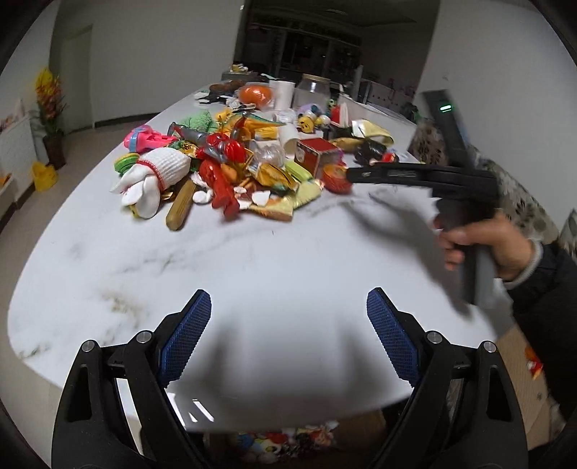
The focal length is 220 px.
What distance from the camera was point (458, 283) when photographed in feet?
0.74

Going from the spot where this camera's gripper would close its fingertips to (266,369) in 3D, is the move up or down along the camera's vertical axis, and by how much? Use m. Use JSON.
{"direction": "down", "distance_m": 0.058}

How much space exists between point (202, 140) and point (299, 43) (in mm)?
5956

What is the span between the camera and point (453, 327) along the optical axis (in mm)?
174

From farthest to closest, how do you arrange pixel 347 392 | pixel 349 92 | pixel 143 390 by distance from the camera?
1. pixel 349 92
2. pixel 347 392
3. pixel 143 390

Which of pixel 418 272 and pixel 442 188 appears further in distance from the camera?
pixel 418 272

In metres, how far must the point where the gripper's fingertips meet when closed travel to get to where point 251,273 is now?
0.07

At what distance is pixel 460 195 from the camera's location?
0.14m

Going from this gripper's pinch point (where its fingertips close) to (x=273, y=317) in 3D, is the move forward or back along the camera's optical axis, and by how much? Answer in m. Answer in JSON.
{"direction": "forward", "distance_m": 0.031}

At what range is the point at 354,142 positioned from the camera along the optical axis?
412 millimetres

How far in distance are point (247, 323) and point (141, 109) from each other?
3580 millimetres

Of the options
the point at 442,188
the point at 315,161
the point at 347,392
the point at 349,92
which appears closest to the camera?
the point at 347,392

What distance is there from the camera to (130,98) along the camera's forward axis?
2.12 metres

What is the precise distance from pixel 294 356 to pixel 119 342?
0.13 meters

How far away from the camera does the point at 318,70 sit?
4.59m

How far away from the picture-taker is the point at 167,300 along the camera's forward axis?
0.15 m

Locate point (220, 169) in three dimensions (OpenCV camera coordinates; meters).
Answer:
(-0.077, -0.071, 0.231)

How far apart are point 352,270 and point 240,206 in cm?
13.6

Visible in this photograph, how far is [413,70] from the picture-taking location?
263.4 centimetres

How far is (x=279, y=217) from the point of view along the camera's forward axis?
0.797 ft

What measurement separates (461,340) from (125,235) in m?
0.37

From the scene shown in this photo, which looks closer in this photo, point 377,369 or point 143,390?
point 143,390

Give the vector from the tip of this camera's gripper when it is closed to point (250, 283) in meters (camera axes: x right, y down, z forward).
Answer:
(-0.033, 0.007, 0.050)

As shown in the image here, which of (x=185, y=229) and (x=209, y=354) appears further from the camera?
(x=185, y=229)

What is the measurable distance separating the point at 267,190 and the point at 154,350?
0.21 metres

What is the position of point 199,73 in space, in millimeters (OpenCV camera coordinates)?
(-1225, -2164, 2217)

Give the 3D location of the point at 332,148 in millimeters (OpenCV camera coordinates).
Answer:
(62, -125, 305)
